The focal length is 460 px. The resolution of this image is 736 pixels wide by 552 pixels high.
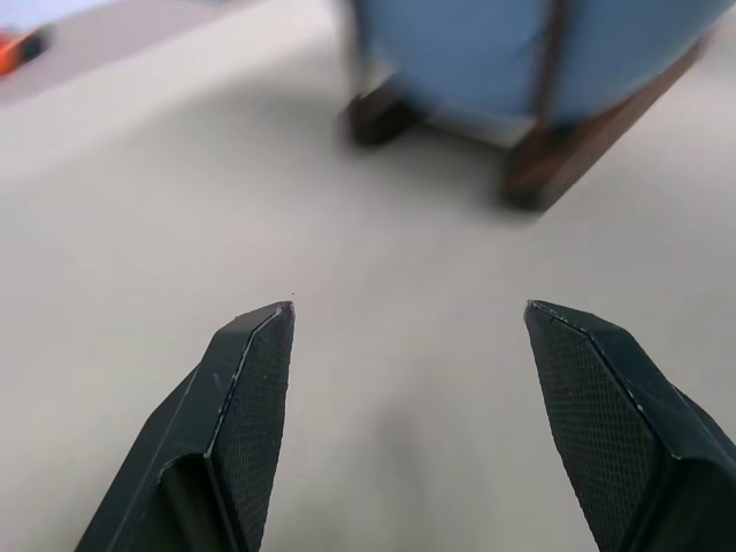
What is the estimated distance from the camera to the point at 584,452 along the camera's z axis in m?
0.076

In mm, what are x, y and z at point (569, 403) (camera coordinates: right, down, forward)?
(36, 23, 82)

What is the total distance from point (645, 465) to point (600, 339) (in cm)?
2.1

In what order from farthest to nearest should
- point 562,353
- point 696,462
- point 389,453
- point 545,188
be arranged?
point 545,188 → point 389,453 → point 562,353 → point 696,462

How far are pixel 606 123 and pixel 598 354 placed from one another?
0.564 ft

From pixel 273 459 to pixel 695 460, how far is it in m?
0.065

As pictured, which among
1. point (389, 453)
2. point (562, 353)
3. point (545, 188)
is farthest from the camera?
point (545, 188)

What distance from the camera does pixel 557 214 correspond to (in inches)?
8.01

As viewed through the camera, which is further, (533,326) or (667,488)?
(533,326)

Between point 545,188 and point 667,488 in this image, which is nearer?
point 667,488

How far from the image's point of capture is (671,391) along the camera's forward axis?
0.065 meters

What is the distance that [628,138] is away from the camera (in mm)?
235

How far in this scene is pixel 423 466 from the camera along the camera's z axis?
11.5cm

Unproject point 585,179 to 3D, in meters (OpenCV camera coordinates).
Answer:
(0.104, -0.047, 0.218)

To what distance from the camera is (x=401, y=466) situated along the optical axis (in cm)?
11.6

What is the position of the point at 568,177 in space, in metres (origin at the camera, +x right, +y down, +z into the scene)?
(0.087, -0.044, 0.197)

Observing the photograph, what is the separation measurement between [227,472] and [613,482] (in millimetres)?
57

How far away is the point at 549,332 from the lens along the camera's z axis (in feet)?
0.304

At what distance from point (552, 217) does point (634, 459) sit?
0.509ft

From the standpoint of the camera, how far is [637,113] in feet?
0.747

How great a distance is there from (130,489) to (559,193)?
7.53 inches

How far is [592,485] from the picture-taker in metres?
0.074

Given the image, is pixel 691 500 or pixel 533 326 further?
pixel 533 326
